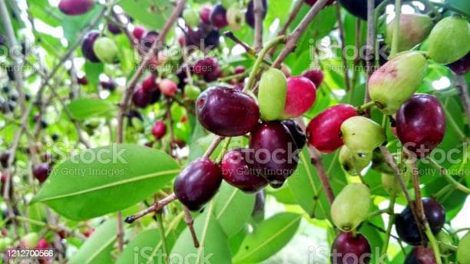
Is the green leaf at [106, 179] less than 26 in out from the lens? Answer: Yes.
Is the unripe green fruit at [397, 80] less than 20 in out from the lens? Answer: Yes.
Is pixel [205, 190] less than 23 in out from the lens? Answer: Yes.
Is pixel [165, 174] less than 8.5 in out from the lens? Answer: No.
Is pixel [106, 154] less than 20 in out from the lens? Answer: Yes.
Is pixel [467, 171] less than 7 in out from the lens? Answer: No.
